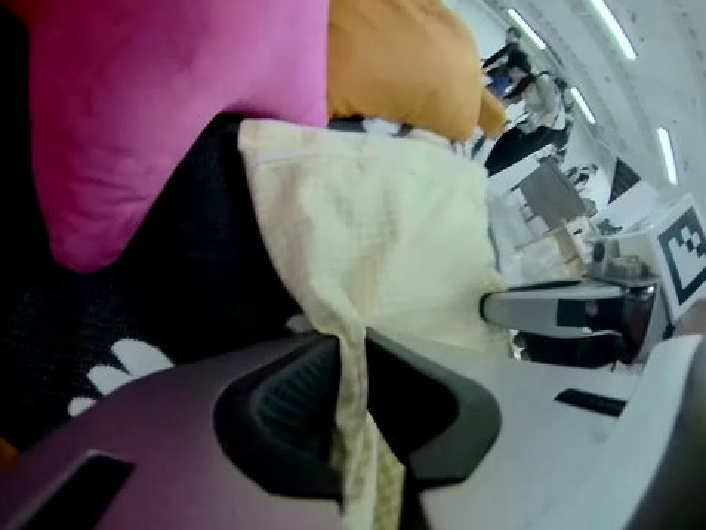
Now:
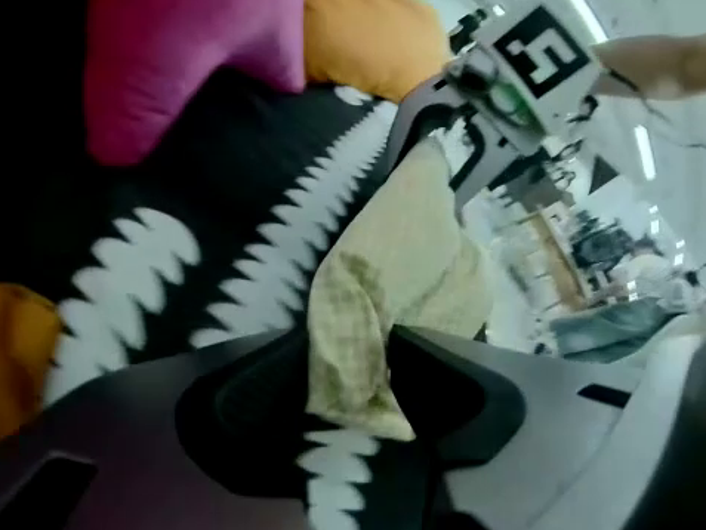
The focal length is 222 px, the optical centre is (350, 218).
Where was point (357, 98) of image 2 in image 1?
[385, 131]
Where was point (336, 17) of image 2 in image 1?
[365, 34]
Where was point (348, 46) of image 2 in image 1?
[380, 71]
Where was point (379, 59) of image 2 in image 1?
[414, 85]
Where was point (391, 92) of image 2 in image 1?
[424, 119]
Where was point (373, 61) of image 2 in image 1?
[407, 87]
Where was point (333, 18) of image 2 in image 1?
[362, 36]
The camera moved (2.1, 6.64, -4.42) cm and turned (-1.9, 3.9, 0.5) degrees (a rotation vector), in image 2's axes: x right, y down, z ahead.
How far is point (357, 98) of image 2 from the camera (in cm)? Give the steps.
Same point in image 1: (385, 131)
Lens distortion: too large to triangulate
Depth by eye ≈ 35.7 cm
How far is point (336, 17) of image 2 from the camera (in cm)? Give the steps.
Same point in image 1: (365, 34)
Lens distortion: too large to triangulate
Depth by eye ≈ 25.3 cm
